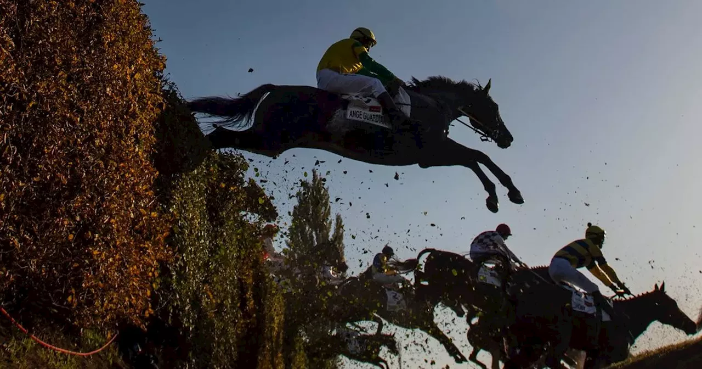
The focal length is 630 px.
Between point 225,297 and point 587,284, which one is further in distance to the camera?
point 587,284

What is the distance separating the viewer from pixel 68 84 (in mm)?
4102

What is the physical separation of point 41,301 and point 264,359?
374 cm

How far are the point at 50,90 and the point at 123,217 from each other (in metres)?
1.09

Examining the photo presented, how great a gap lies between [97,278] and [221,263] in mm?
2185

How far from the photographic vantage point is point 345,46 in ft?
26.1

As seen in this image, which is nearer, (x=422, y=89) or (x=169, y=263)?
(x=169, y=263)

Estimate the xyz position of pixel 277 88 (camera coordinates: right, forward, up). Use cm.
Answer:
(-89, 757, 116)

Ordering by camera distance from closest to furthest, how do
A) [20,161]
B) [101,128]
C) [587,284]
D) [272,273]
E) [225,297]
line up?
[20,161]
[101,128]
[225,297]
[587,284]
[272,273]

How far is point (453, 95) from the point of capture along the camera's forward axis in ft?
30.8

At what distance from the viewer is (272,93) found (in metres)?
7.52

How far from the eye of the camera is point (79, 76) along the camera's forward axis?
14.1 feet

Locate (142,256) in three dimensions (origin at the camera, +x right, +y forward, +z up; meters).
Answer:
(-1.60, 4.85, -0.55)

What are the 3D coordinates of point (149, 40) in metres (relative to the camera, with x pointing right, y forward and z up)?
(-1.78, 5.57, 1.27)

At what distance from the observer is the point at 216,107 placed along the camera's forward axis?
726 cm

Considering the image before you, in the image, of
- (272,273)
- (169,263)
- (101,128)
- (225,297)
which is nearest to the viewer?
(101,128)

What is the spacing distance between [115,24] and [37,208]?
1.65 metres

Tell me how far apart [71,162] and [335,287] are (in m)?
9.15

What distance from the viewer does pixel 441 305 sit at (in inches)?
453

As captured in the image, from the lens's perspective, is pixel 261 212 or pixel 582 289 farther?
pixel 582 289

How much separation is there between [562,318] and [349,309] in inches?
172

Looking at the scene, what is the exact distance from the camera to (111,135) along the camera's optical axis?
4.59m

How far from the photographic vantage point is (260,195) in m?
7.56
